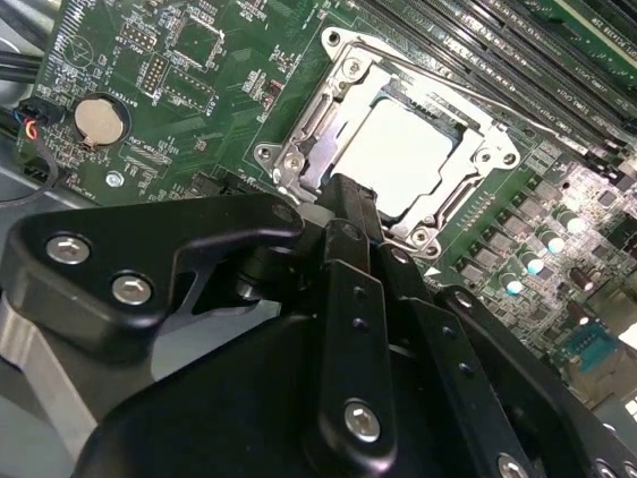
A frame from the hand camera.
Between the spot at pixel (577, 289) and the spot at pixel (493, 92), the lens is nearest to the spot at pixel (493, 92).
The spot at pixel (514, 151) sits 20.0 centimeters from the camera.
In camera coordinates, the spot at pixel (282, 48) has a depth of 18.0 centimeters.
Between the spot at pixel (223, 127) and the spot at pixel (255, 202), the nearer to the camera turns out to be the spot at pixel (255, 202).
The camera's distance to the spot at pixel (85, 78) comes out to 18.5 centimeters.
